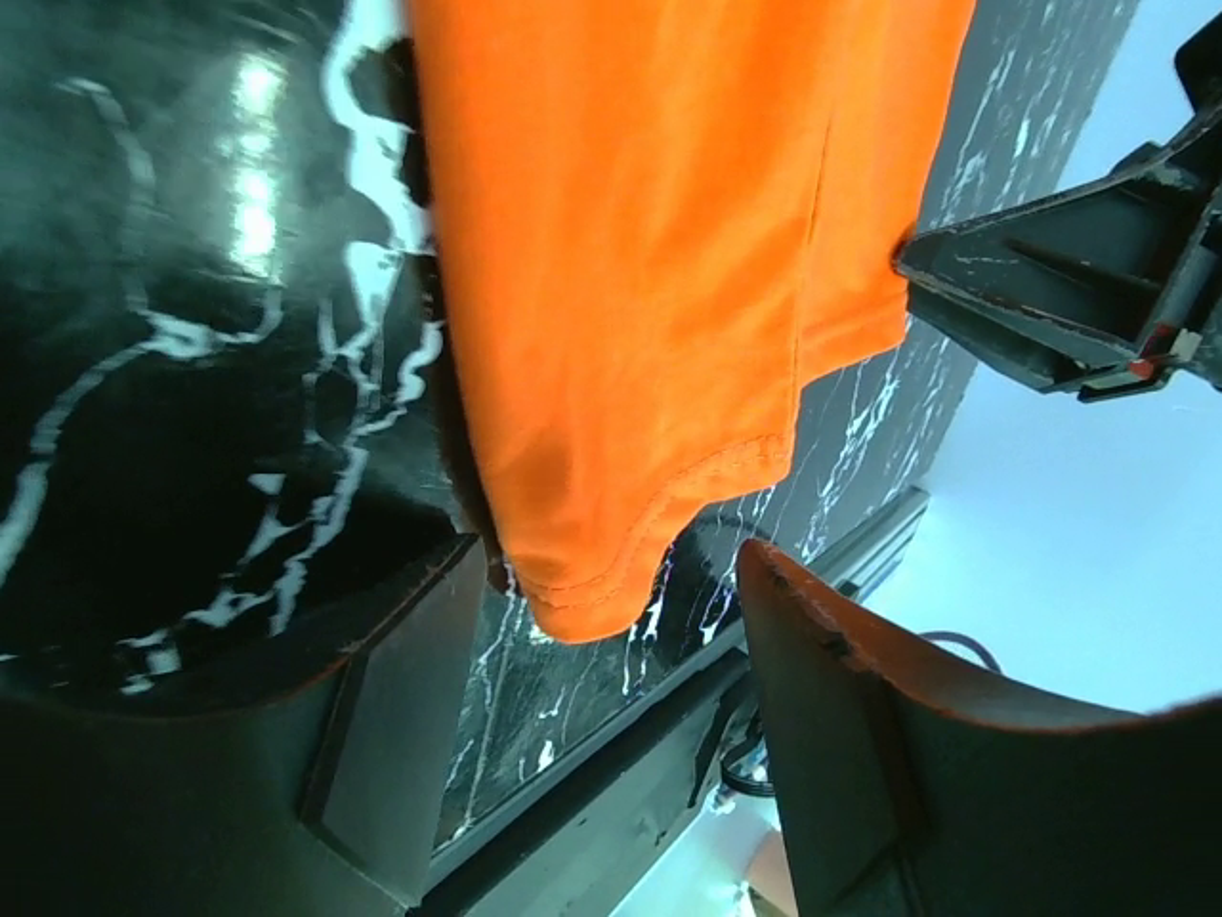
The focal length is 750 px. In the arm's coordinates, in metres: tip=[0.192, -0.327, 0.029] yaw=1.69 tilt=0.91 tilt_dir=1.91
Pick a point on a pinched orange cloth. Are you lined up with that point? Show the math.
Pinched orange cloth: pixel (680, 182)
Spot straight below the gripper: (560, 535)
Offset right in the image ≈ 0.039 m
Offset up in the image ≈ 0.062 m
Image right, in the arm's axes = (cos(yaw), sin(yaw)) = (cos(1.69), sin(1.69)) = (-0.119, 0.993)
Image up, in the arm's axes = (-sin(yaw), cos(yaw)) = (-0.993, -0.119)
Move = offset right * image right + offset up * image up = 0.039 * (-0.119, 0.993) + 0.062 * (-0.993, -0.119) = (-0.066, 0.031) m
Target = tip + move = (0.192, -0.327) + (-0.066, 0.031) = (0.126, -0.296) m
Length of the move = sqrt((-0.066)^2 + 0.031^2) = 0.073 m
Lined up (within 0.02 m)? 0.073 >= 0.02, so no
